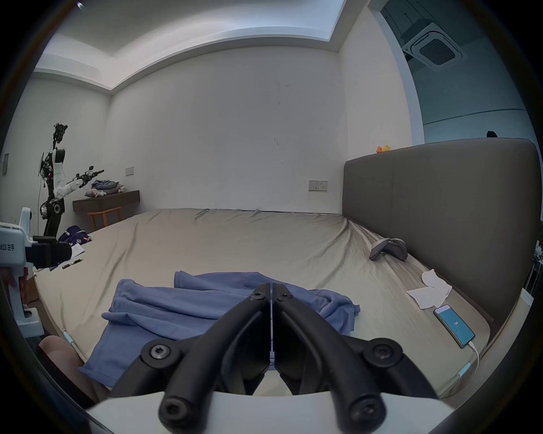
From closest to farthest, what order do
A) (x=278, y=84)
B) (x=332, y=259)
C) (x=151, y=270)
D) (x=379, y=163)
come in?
(x=151, y=270) → (x=332, y=259) → (x=379, y=163) → (x=278, y=84)

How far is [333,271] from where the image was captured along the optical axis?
0.497 meters

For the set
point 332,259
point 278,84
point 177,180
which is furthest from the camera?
point 177,180

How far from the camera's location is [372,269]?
1.591 ft

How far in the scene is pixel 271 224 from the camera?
1053 mm

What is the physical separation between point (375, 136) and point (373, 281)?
0.949 m

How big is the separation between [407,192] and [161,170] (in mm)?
2013

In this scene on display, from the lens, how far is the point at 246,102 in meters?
1.242

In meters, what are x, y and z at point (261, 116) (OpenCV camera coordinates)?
(-0.093, -0.913, 1.275)

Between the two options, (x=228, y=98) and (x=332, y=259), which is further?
(x=228, y=98)

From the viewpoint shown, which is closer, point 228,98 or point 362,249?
point 362,249

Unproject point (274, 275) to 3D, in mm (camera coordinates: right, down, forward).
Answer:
(9, 184, 488)

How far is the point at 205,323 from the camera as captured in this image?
27.1cm

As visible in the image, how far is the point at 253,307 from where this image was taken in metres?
0.077

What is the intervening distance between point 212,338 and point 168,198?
5.887 feet

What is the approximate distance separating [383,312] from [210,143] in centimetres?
164.2

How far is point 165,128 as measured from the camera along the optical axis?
51.06 inches

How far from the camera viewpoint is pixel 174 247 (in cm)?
64.6

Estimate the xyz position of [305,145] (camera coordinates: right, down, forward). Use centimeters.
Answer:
(30.7, -63.8, 132.5)

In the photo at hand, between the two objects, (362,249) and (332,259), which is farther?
(362,249)

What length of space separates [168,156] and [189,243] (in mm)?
1215

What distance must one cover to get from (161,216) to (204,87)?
4.419 ft

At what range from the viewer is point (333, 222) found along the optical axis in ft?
3.689
